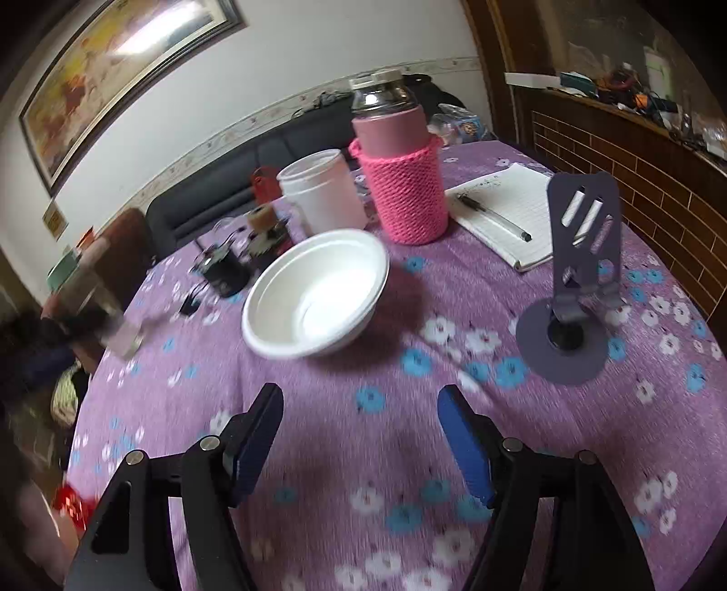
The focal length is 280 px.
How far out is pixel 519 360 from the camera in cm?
17.7

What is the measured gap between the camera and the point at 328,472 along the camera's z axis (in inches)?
6.67

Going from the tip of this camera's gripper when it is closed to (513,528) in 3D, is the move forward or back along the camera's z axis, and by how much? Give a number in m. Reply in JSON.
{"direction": "back", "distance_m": 0.090}

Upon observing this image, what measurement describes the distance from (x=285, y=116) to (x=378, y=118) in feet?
4.616

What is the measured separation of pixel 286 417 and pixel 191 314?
0.258m

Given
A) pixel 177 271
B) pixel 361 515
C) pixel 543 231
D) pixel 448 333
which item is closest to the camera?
pixel 361 515

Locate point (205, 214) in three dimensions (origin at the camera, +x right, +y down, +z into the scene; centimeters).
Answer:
(-81.8, -53.3, 125.5)

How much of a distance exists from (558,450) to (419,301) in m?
0.167

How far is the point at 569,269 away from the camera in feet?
0.419

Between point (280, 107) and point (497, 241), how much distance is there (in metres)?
1.492

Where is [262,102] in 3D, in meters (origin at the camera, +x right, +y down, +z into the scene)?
(-0.520, -1.142, 1.122)

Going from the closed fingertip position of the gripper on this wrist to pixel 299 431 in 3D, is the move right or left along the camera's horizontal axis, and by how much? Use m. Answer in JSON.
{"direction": "left", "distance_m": 0.047}

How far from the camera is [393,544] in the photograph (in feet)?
0.409

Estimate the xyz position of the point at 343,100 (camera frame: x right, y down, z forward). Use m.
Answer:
(-0.078, -1.074, 1.101)

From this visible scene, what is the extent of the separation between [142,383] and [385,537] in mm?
366

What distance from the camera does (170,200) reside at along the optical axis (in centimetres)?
121.3

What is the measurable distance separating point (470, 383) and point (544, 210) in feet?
0.741

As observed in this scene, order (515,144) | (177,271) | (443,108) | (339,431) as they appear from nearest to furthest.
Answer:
(339,431) → (177,271) → (443,108) → (515,144)

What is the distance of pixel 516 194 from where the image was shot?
0.950 ft

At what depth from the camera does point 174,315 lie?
15.03 inches

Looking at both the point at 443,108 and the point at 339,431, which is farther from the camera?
the point at 443,108

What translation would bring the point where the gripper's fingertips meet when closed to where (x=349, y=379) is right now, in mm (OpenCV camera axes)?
(-9, 14, 84)

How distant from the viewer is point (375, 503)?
0.147m

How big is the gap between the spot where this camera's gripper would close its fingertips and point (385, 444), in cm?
6.7

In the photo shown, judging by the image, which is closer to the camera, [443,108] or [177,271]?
[177,271]

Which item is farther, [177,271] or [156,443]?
[177,271]

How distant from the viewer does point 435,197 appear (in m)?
0.257
